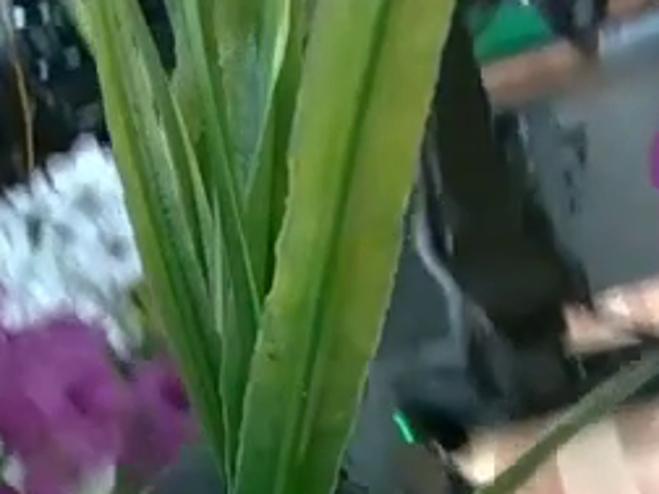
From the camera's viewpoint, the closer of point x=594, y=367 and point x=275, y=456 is point x=275, y=456.
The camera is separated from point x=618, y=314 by 78.1 centimeters.
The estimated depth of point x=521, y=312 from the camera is 65.0 centimeters.
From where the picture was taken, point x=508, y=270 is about 63.4 centimeters away.
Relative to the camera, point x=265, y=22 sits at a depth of 10.1 centimeters.
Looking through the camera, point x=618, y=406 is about 68.9 centimeters away.
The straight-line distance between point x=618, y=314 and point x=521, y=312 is 16.9 centimeters.
